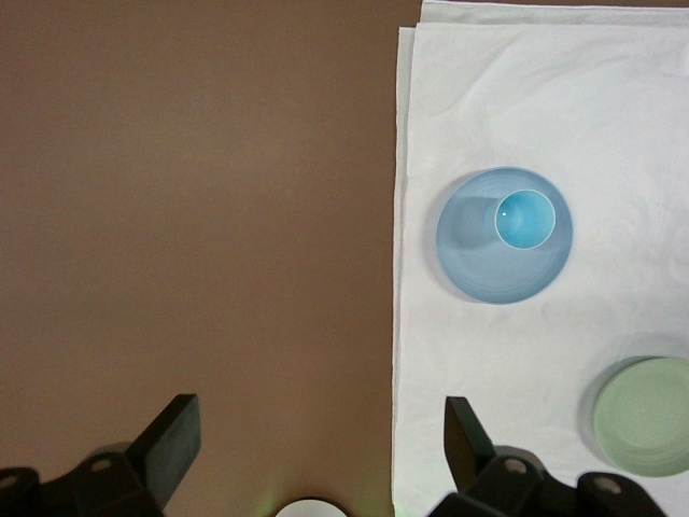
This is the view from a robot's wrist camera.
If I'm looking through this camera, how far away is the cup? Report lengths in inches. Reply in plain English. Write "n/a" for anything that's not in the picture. I'd estimate 23 inches.
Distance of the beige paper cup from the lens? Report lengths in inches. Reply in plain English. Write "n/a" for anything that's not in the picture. n/a
